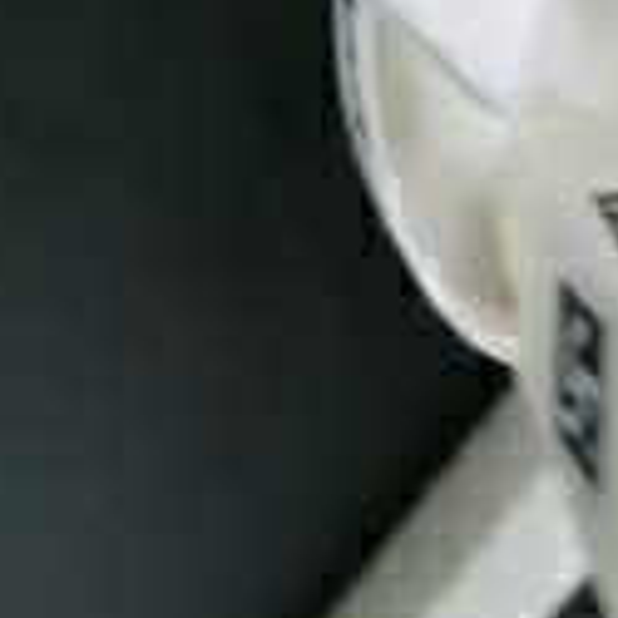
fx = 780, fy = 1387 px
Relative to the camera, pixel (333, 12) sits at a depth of 8.1 inches.
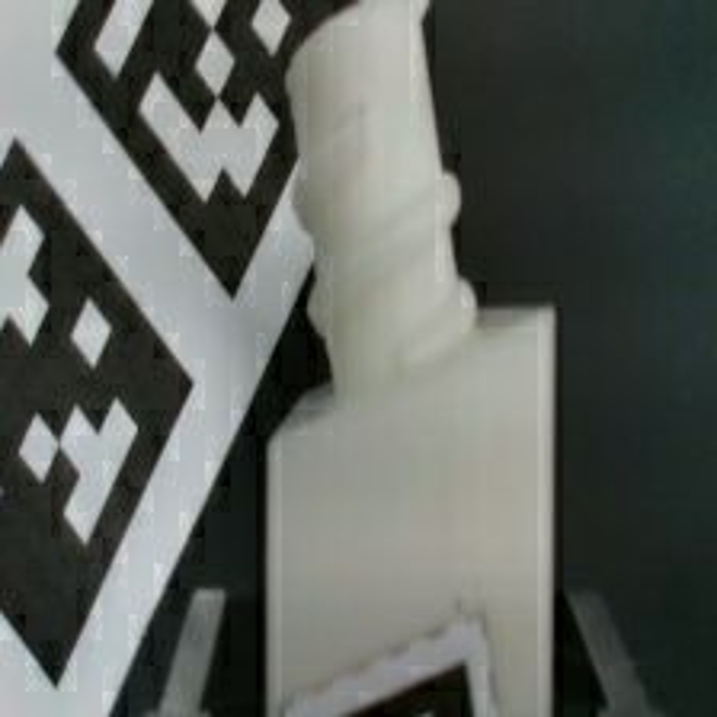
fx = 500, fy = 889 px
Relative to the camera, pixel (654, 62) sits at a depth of 4.7 inches.
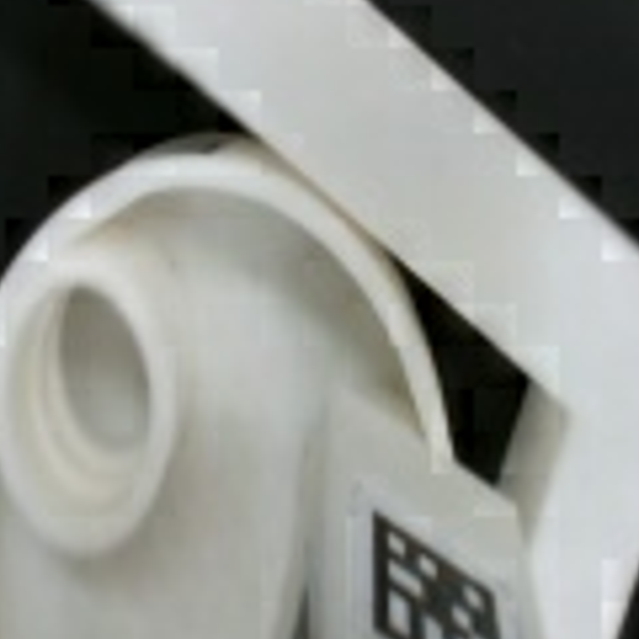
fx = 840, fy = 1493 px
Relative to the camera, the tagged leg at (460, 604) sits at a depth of 4.6 inches.
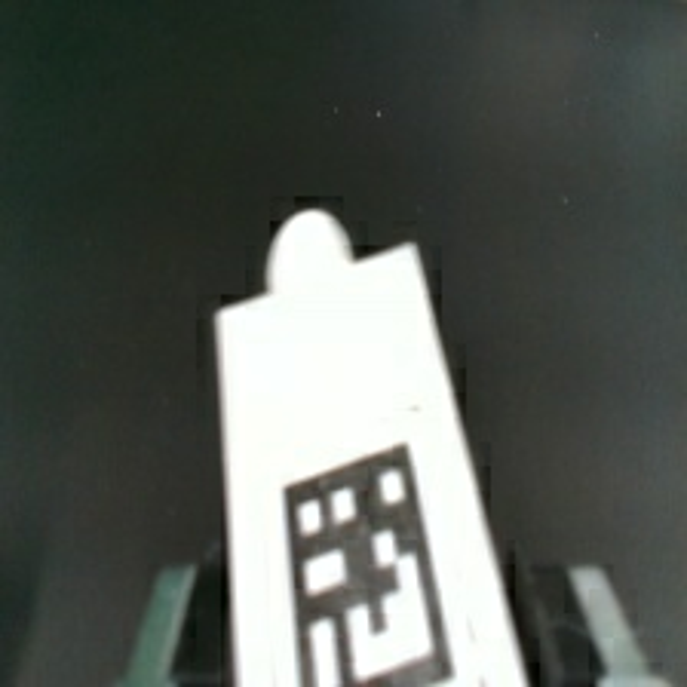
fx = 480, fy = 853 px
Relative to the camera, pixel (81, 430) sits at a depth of 4.6 inches.
